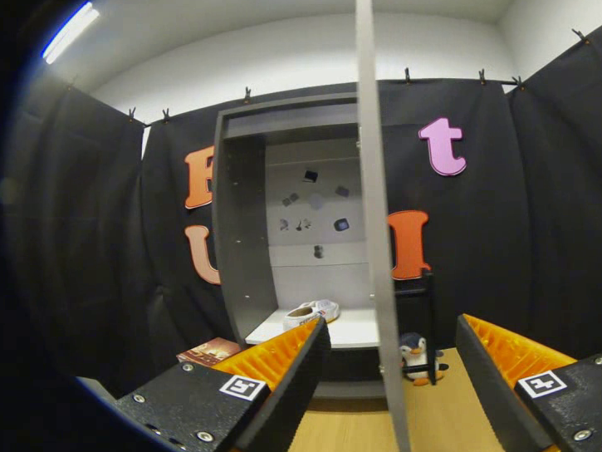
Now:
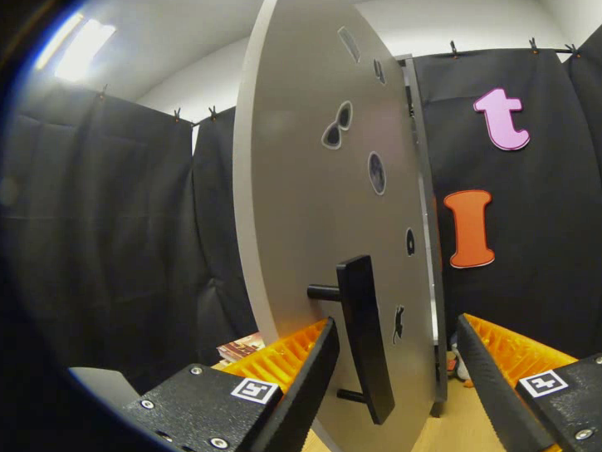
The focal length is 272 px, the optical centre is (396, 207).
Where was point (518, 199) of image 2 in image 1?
[452, 220]
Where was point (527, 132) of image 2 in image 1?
[464, 159]
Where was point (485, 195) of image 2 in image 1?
[423, 216]
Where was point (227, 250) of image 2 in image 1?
[174, 259]
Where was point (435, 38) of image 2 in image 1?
[392, 62]
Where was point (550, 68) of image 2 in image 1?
[493, 99]
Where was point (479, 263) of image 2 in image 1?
[416, 276]
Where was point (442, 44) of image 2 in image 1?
[398, 70]
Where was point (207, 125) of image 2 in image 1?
[158, 128]
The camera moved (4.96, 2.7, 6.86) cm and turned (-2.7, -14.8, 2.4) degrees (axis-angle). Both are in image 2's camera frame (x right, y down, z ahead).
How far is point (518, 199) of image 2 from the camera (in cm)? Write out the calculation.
In image 1: (452, 220)
Lens distortion: too large to triangulate
Estimated depth ≈ 84.7 cm
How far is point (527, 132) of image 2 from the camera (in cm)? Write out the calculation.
In image 1: (464, 159)
Lens distortion: too large to triangulate
Estimated depth ≈ 84.1 cm
